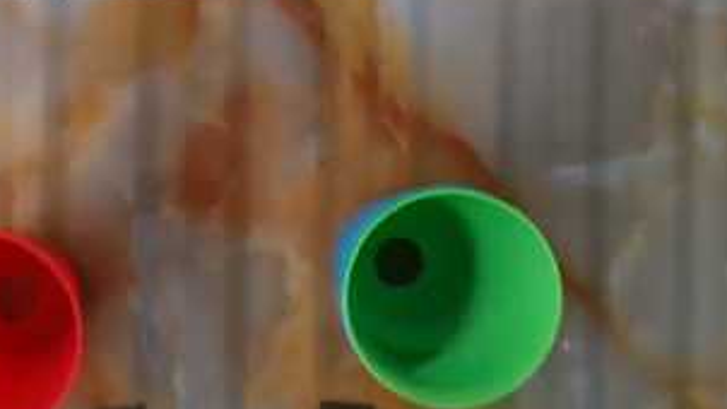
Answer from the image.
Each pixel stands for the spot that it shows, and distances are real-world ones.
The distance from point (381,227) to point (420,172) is 0.031 m.
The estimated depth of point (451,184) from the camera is 0.485 m.
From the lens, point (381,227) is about 0.474 m away.
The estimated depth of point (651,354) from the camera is 0.505 m.
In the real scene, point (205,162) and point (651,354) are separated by 0.215 m, point to point.
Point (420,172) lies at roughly 0.482 m from the camera.
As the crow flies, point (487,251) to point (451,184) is 0.045 m.
